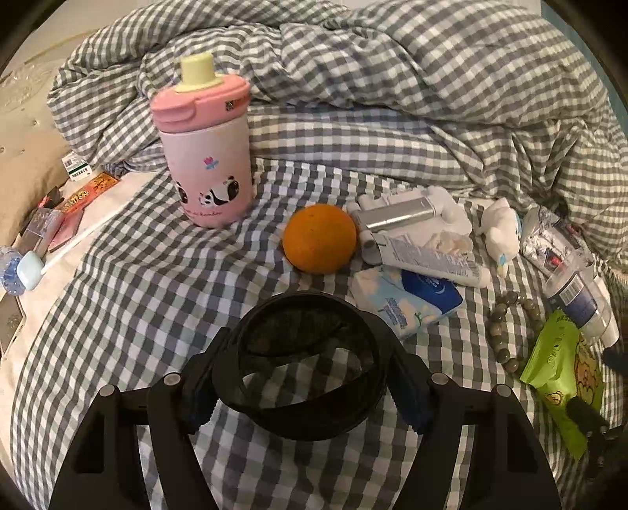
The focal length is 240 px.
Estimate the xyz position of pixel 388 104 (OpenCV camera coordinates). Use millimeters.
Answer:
(89, -175, 202)

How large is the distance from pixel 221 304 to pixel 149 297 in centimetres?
6.3

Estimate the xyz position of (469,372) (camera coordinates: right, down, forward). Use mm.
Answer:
(115, 72, 129)

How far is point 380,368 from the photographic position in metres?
0.08

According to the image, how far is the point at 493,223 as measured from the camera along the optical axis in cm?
17.8

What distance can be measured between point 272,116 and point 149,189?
0.17 meters

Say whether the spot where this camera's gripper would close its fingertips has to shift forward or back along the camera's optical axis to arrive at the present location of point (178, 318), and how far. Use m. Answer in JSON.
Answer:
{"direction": "forward", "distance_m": 0.023}

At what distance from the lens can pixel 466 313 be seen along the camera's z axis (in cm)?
15.9

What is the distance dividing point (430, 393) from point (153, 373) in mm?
162

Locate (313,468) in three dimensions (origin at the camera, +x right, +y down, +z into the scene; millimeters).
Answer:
(5, 111, 100)

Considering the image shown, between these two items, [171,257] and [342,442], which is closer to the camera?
[342,442]

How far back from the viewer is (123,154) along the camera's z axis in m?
0.26

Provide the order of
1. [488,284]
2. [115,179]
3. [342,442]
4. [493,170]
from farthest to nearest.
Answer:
[115,179] > [493,170] > [488,284] > [342,442]

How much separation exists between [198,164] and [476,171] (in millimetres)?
305

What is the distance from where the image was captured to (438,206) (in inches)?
7.10

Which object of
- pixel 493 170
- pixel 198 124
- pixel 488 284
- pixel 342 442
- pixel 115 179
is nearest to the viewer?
pixel 342 442

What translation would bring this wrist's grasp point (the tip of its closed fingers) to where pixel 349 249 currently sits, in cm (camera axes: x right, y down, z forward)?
(3.3, -4.9, 4.3)

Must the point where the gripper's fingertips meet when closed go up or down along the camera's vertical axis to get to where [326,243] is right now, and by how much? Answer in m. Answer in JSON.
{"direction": "up", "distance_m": 0.052}

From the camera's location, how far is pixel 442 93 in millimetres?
162

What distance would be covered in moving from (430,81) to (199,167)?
0.751ft

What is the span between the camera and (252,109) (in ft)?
0.81

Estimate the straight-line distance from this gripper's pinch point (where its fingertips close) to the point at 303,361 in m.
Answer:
0.02

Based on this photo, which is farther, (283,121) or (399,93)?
(283,121)

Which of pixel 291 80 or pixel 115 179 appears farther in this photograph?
pixel 115 179

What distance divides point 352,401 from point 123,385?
6.19 inches

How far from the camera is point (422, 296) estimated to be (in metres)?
0.15

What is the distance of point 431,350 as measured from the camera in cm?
14.2
